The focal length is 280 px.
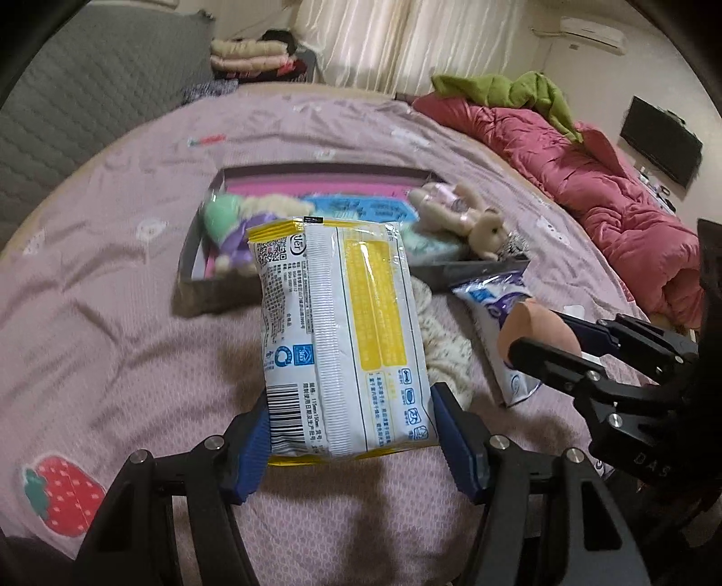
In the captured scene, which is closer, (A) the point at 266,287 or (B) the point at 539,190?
(A) the point at 266,287

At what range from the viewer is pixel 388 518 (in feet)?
0.393

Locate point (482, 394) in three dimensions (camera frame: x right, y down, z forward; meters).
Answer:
(0.089, 0.057, 0.180)

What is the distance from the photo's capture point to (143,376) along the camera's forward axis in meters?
0.136

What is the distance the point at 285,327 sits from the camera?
10.5 cm

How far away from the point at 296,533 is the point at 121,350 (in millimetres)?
161

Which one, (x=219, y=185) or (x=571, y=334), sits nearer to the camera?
(x=571, y=334)

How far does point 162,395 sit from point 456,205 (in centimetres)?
27.7

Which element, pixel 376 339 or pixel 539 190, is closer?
pixel 376 339

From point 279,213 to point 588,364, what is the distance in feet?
0.721

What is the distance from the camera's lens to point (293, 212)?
0.205 metres

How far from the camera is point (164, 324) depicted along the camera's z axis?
6.15 inches

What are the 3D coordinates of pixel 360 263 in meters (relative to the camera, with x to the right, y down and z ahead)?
(0.001, -0.023, 0.119)

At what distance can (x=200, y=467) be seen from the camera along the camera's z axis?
0.061 metres

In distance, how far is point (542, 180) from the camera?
0.641 meters

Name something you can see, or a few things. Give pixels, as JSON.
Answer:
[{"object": "pink bedspread", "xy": [113, 343]}]

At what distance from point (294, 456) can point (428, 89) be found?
3.169 meters

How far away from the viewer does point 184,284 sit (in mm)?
151
